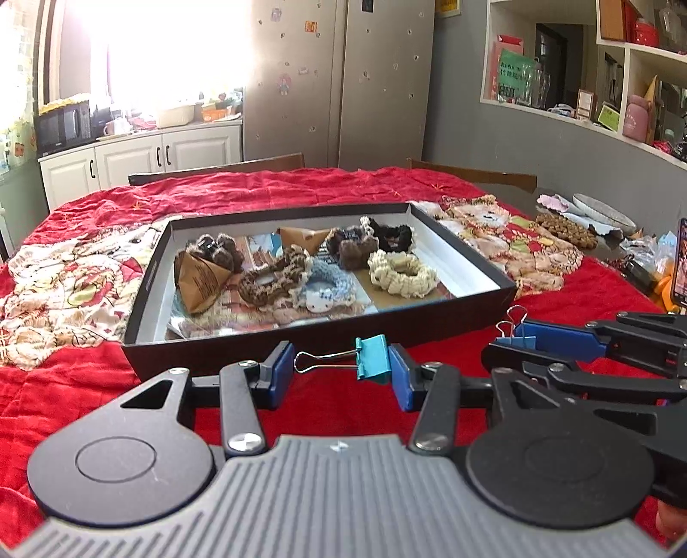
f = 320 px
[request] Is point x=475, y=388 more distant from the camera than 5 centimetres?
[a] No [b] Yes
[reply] [b]
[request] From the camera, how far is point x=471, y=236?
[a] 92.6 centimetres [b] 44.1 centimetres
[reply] [b]
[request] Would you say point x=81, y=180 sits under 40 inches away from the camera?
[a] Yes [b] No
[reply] [b]
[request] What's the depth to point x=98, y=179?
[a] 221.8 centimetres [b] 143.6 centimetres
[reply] [b]
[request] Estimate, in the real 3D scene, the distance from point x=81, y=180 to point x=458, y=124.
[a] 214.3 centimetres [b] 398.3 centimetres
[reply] [a]
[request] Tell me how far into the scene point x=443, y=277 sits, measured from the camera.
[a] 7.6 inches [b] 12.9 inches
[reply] [b]
